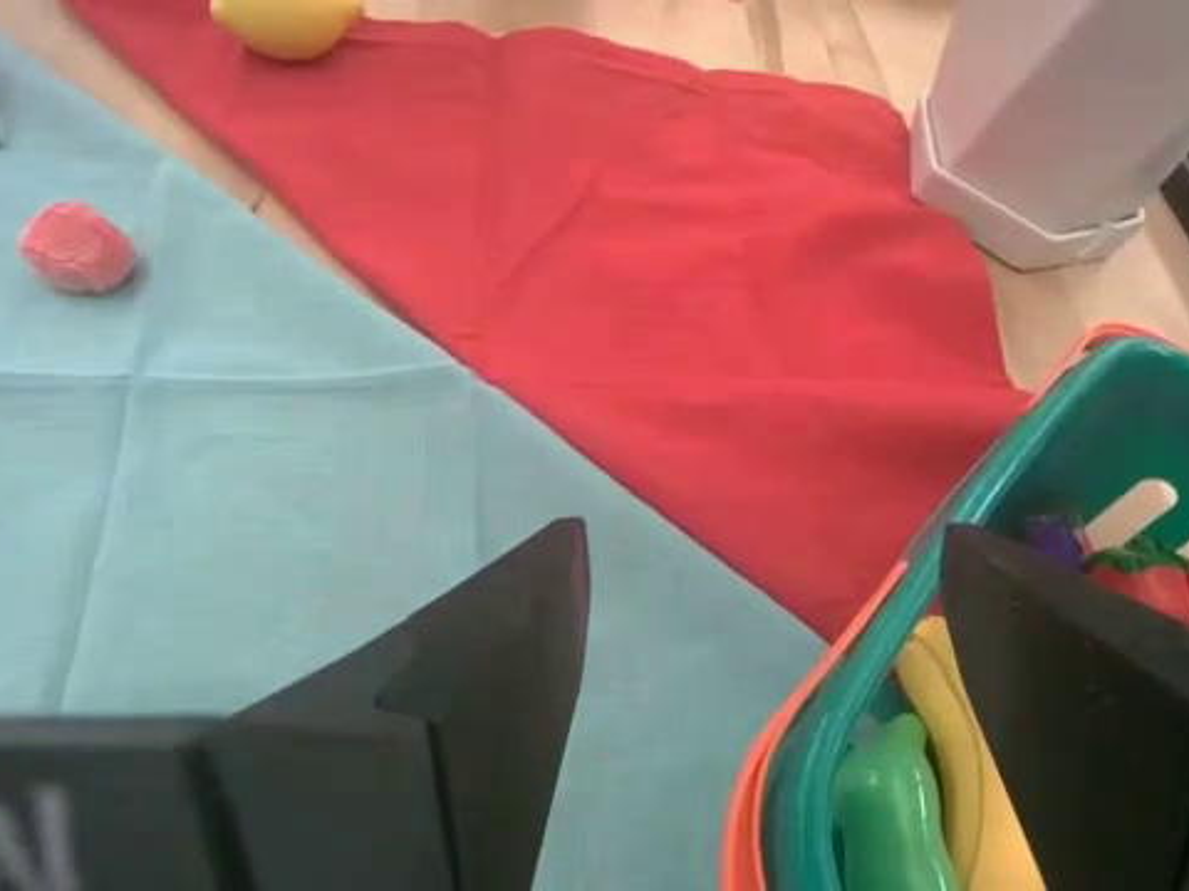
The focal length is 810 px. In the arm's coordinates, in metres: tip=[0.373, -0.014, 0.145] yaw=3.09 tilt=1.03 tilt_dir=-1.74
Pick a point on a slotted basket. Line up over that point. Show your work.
Slotted basket: at (1135, 496)
Going straight down, the gripper lands at: (619, 822)
Gap right in the picture ≈ 0.175 m
Gap up in the picture ≈ 0.107 m
Picture right, in the arm's axes = (cos(yaw), sin(yaw)) = (cos(3.09), sin(3.09)) = (-0.999, 0.052)
Picture up, in the arm's axes = (-sin(yaw), cos(yaw)) = (-0.052, -0.999)
Move = gap right × picture right + gap up × picture up = 0.175 × (-0.999, 0.052) + 0.107 × (-0.052, -0.999) = (-0.180, -0.098) m
New position = tip + move = (0.373, -0.014) + (-0.180, -0.098) = (0.193, -0.112) m
Length of the move = √((-0.180)² + (-0.098)²) = 0.205 m
Lined up already (within 0.02 m)? 0.205 ≥ 0.02, so no
